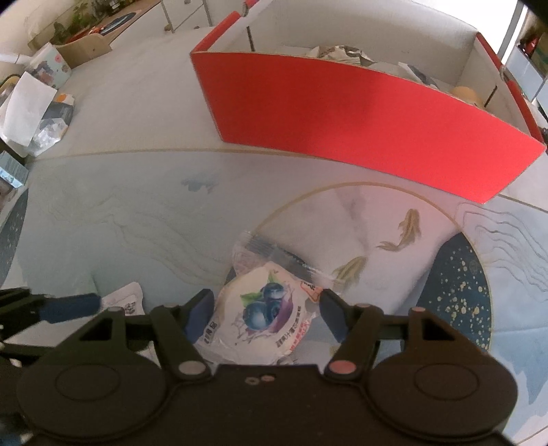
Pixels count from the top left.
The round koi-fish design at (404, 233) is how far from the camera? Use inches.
Its depth is about 7.8 inches.

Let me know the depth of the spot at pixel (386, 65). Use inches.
About 10.0 inches from the camera.

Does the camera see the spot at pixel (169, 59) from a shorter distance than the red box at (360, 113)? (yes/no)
No

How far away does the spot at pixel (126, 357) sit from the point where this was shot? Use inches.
That's 2.2 inches.

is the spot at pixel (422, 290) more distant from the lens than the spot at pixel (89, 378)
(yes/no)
Yes

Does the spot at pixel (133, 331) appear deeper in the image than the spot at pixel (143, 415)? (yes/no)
Yes

